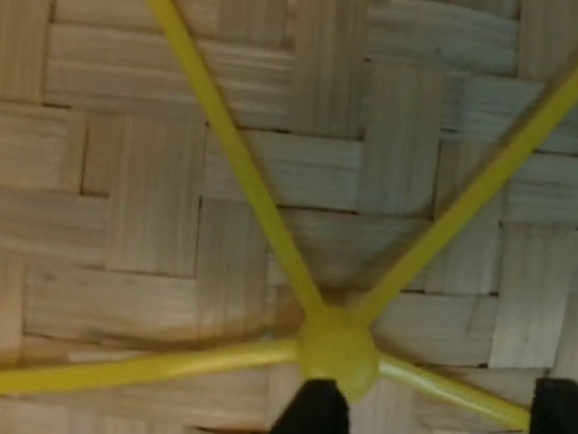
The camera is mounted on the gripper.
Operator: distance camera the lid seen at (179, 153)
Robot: Roughly 6.8 inches from the viewpoint.
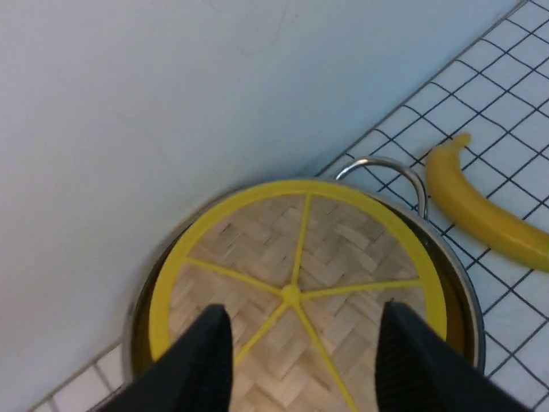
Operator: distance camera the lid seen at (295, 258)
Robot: Roughly 15.1 inches from the viewpoint.
